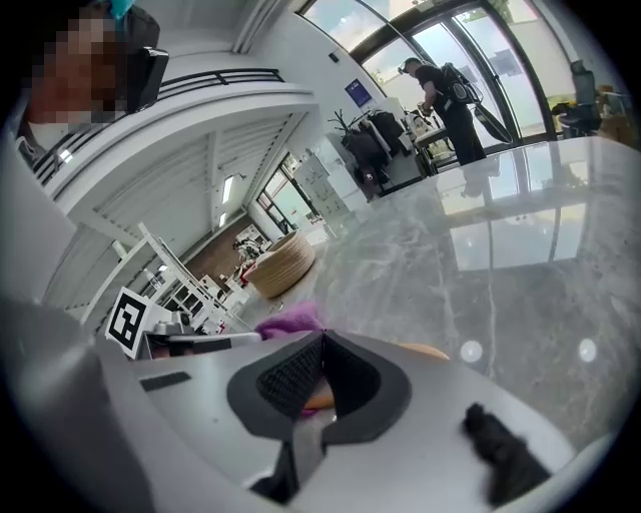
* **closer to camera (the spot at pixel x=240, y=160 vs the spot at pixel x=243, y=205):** spot at pixel x=240, y=160
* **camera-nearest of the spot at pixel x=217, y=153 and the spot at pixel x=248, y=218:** spot at pixel x=217, y=153
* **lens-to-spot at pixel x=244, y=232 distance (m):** 4.88
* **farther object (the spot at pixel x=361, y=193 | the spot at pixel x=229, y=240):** spot at pixel x=229, y=240
